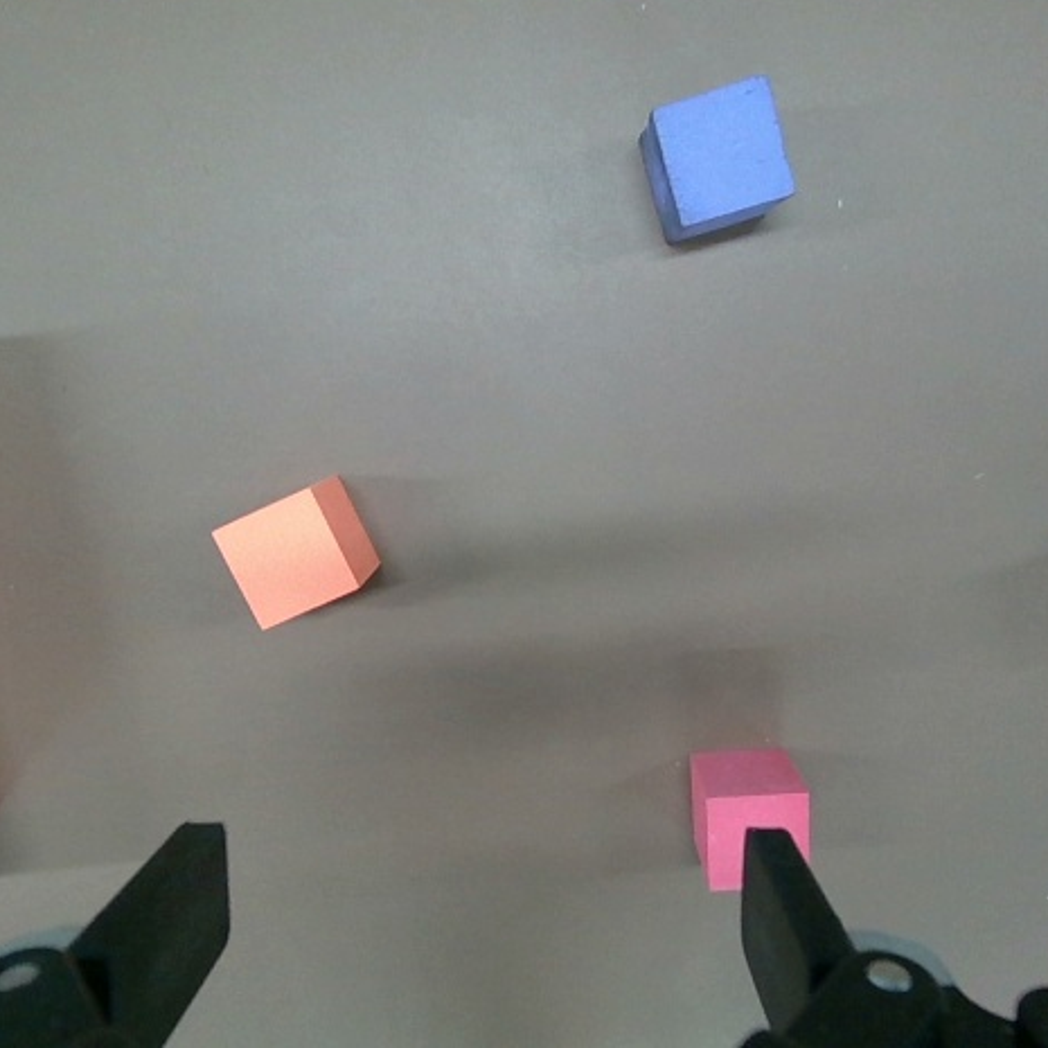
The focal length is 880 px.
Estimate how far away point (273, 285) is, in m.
0.498
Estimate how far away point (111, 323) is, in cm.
50.2
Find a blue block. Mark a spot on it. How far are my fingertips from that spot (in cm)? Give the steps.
Where the fingertips would meet: pixel (488, 847), depth ≈ 16.4 cm
Blue block: pixel (713, 156), depth ≈ 42.8 cm
Forward = object depth - fingertip depth = 42.8 - 16.4 = 26.4 cm
Right of the fingertips ≈ 9.4 cm
Down from the fingertips ≈ -24.0 cm
Total distance = √(forward² + right² + down²) = √(26.4² + 9.4² + (-24.0)²) = 36.9 cm
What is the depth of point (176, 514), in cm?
52.2
